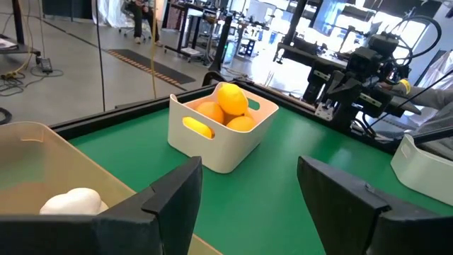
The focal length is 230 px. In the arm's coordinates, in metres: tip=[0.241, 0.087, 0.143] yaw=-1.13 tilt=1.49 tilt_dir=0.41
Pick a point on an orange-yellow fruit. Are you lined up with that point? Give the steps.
Orange-yellow fruit: at (209, 109)
Going straight down, the gripper lands: below the image
Offset right in the image ≈ -0.019 m
Offset up in the image ≈ 0.295 m
Image right, in the arm's axes = (cos(yaw), sin(yaw)) = (cos(-1.13), sin(-1.13)) = (0.427, -0.904)
Image up, in the arm's axes = (-sin(yaw), cos(yaw)) = (0.904, 0.427)
Move = offset right · image right + offset up · image up = -0.019 · (0.427, -0.904) + 0.295 · (0.904, 0.427) = (0.259, 0.143) m
Goal = tip + move = (0.241, 0.087) + (0.259, 0.143) = (0.500, 0.230) m
Distance to move = √(0.259² + 0.143²) = 0.296 m
Lined up (within 0.02 m)? 0.296 ≥ 0.02, so no
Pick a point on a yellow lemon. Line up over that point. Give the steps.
Yellow lemon: at (231, 99)
Going straight down, the gripper lands: below the image
Offset right in the image ≈ 0.014 m
Offset up in the image ≈ 0.306 m
Image right, in the arm's axes = (cos(yaw), sin(yaw)) = (cos(-1.13), sin(-1.13)) = (0.427, -0.904)
Image up, in the arm's axes = (-sin(yaw), cos(yaw)) = (0.904, 0.427)
Move = offset right · image right + offset up · image up = 0.014 · (0.427, -0.904) + 0.306 · (0.904, 0.427) = (0.283, 0.118) m
Goal = tip + move = (0.241, 0.087) + (0.283, 0.118) = (0.524, 0.205) m
Distance to move = √(0.283² + 0.118²) = 0.307 m
Lined up before the move (within 0.02 m)? 0.307 ≥ 0.02, so no
